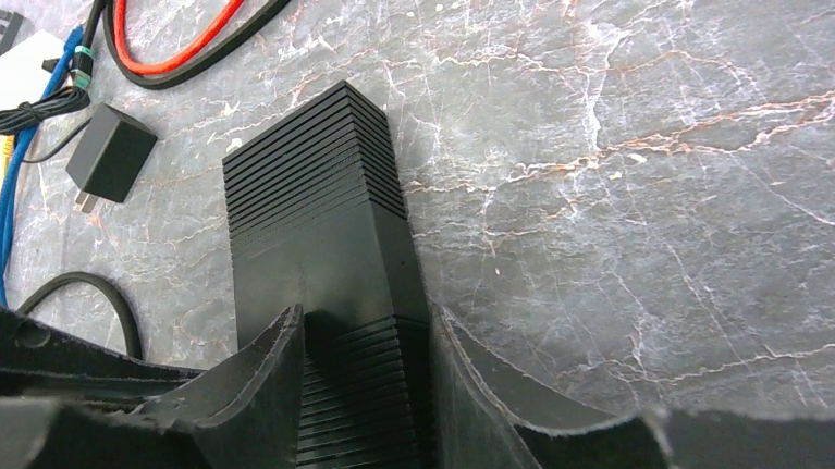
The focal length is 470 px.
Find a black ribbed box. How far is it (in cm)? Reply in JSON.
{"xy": [320, 236], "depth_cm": 15.7}
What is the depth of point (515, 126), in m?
0.157
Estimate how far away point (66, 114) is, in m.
0.376
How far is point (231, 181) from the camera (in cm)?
18.9
